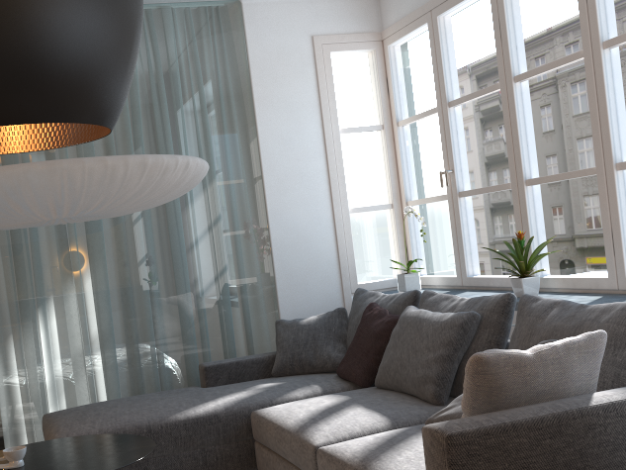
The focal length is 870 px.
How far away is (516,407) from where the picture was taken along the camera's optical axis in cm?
265

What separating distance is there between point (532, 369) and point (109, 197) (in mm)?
1892

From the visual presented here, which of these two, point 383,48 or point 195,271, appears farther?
point 383,48

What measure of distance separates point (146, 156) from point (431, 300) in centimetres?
167

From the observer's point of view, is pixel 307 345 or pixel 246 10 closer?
pixel 307 345

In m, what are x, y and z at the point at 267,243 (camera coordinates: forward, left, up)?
(5.62, 0.29, -0.06)

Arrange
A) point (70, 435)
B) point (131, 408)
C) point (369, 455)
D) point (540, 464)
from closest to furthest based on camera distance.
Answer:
point (540, 464) → point (369, 455) → point (70, 435) → point (131, 408)

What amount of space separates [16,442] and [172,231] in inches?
62.3

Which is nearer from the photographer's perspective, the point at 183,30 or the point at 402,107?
the point at 183,30

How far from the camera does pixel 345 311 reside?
5223 millimetres

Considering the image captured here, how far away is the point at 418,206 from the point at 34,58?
128ft

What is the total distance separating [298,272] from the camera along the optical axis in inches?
224

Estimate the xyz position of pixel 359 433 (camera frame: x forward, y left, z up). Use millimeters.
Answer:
(3541, -188, -807)

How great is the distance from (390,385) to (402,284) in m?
1.35

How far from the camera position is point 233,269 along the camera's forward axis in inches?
218

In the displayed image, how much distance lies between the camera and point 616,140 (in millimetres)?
19449

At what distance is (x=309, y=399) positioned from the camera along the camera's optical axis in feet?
14.2

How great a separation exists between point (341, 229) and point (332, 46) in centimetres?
120

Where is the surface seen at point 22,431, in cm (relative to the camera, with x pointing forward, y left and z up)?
(505, 173, -117)

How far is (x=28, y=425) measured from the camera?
5.07m

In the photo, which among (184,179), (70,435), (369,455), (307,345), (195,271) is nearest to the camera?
(369,455)

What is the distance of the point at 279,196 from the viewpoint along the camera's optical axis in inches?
223

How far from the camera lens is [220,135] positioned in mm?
5550
